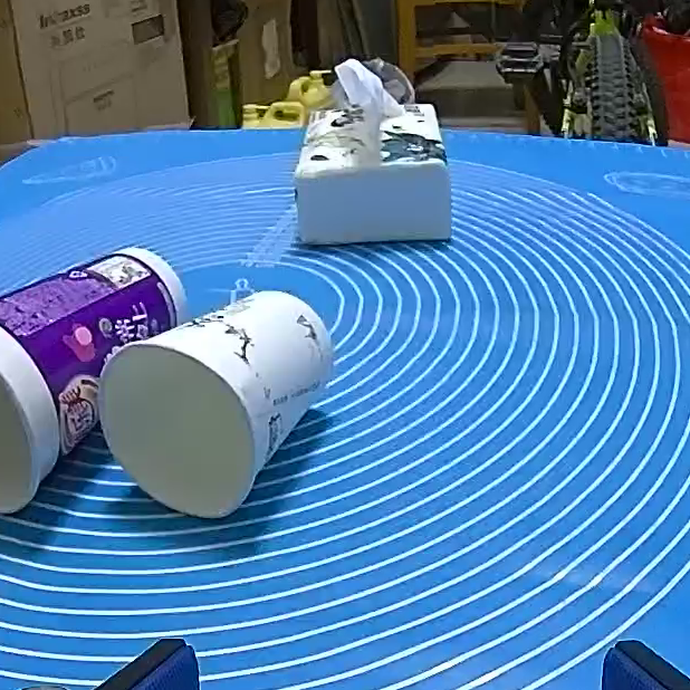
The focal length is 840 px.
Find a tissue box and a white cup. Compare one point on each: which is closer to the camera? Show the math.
Tissue box: at (362, 190), depth ≈ 44.8 cm
White cup: at (201, 401), depth ≈ 26.5 cm
Comparison: 26.5 < 44.8
Closer to the camera: white cup
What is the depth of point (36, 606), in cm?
25.9
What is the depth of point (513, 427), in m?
0.329
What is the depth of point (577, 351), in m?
0.373
